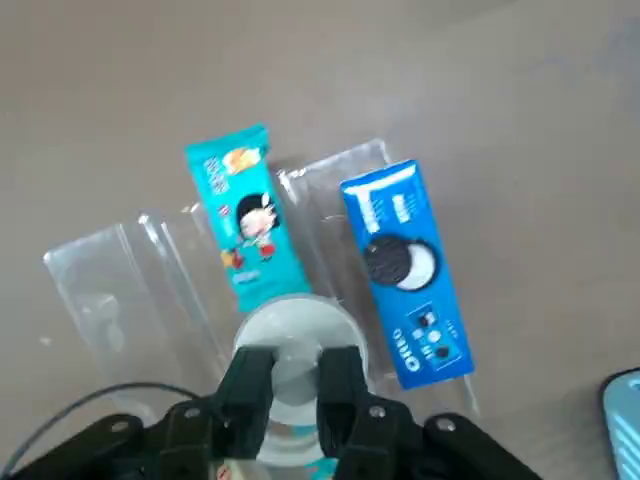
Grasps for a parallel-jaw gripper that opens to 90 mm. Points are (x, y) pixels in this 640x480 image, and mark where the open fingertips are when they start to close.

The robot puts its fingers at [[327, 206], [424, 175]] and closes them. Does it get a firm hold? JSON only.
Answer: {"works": false, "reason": "off_balance"}

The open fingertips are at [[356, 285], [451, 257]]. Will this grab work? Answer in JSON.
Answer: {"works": true}

